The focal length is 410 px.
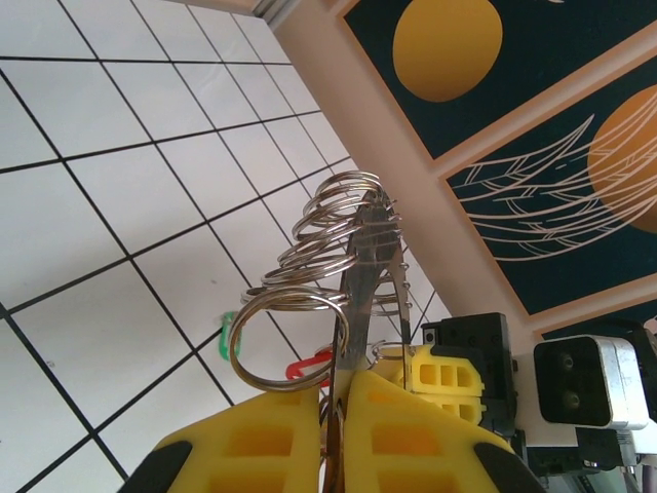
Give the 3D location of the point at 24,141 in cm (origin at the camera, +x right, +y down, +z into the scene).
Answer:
(-24.6, -8.8, 32.7)

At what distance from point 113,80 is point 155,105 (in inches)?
1.82

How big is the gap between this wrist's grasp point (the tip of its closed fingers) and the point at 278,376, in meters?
0.340

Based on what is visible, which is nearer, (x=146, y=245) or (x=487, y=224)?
(x=146, y=245)

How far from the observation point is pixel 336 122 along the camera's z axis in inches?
31.79

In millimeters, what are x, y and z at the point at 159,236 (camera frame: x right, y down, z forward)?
(-158, -11, 383)

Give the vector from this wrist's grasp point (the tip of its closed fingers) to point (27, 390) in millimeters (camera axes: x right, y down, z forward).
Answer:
(-196, 58, 167)

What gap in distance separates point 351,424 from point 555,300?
0.795 meters

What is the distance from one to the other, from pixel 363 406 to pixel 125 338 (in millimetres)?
299

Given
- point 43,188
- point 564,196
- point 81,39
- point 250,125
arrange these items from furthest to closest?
1. point 564,196
2. point 250,125
3. point 81,39
4. point 43,188

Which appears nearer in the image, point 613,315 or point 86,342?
point 86,342

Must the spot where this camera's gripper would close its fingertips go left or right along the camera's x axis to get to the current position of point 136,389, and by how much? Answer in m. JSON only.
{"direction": "left", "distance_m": 0.148}

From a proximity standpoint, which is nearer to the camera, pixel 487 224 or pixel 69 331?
pixel 69 331

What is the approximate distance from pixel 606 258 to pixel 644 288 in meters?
0.076

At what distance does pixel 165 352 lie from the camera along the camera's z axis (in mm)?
340

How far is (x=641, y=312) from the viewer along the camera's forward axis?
0.686 m

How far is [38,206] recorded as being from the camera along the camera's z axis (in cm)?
31.4

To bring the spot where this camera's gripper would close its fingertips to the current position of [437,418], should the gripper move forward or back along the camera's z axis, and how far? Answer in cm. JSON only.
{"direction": "back", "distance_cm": 2.3}

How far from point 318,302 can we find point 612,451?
0.184 meters

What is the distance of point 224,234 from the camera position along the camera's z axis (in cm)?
44.4

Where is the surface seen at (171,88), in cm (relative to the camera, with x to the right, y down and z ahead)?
(-18.5, -19.1, 48.2)

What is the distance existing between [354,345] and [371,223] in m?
0.037

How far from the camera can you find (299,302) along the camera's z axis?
9.3cm

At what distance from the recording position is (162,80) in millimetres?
476

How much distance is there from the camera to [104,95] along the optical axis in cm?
40.5

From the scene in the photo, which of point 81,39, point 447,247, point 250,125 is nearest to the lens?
point 81,39

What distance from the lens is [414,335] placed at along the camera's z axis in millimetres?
649
